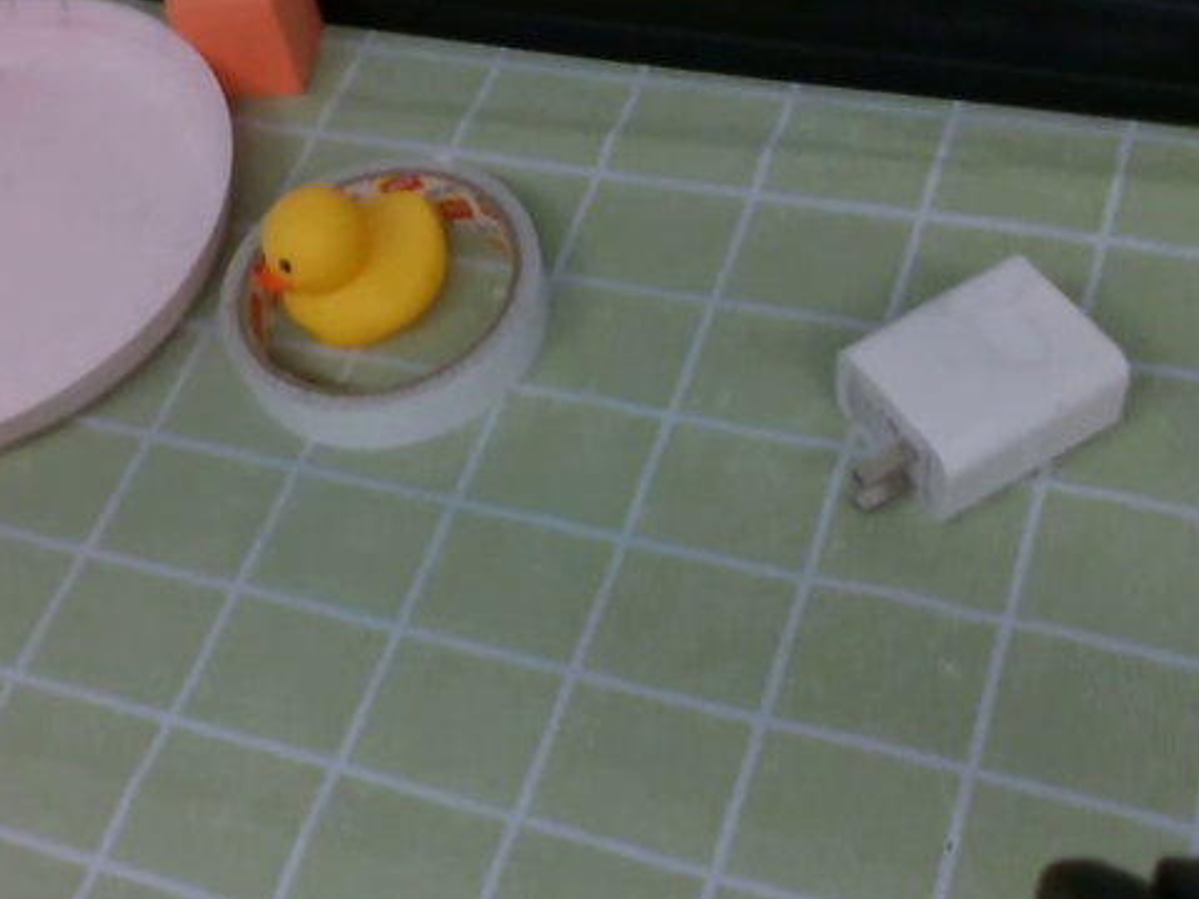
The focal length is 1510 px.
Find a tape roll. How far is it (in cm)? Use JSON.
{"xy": [421, 409], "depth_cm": 40.3}
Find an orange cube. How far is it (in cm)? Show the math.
Position in the image: (244, 6)
Edge pixels: (166, 15), (319, 15)
Size in the image = 319 − 166 = 153 px
Real size ≈ 4.7 cm
Depth = focal length × real size ÷ size in the image = 1510 × 4.7 ÷ 153 = 46.4 cm
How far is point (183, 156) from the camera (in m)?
0.472
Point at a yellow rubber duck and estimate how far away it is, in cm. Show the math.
Position in the image: (354, 269)
Edge pixels: (264, 263), (447, 272)
Size in the image = √((447 − 264)² + (272 − 263)²) = 183 px
Real size ≈ 4.9 cm
Depth = focal length × real size ÷ size in the image = 1510 × 4.9 ÷ 183 = 40.4 cm
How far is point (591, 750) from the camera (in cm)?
36.1
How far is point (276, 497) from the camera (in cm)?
40.9
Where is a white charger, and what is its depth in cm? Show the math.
Position in the image: (994, 376)
Edge pixels: (866, 450), (1091, 325)
Size in the image = √((1091 − 866)² + (450 − 325)²) = 257 px
Real size ≈ 5.9 cm
Depth = focal length × real size ÷ size in the image = 1510 × 5.9 ÷ 257 = 34.7 cm
